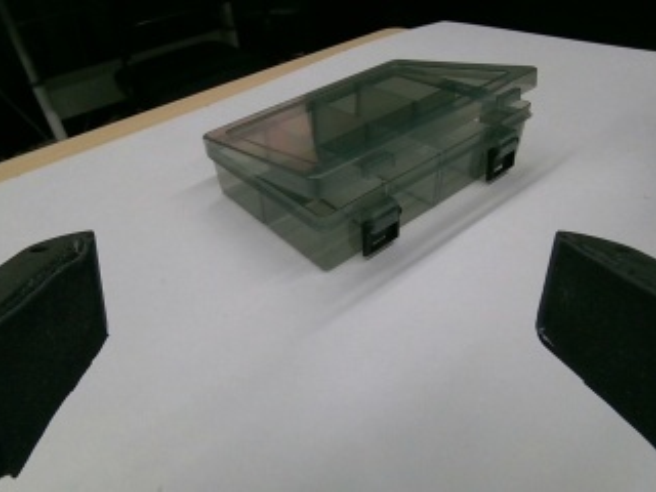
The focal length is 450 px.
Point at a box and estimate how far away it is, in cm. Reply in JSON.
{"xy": [347, 158], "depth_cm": 24.6}
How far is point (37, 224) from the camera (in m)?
0.338
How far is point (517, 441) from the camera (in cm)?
17.7
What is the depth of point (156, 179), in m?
0.371
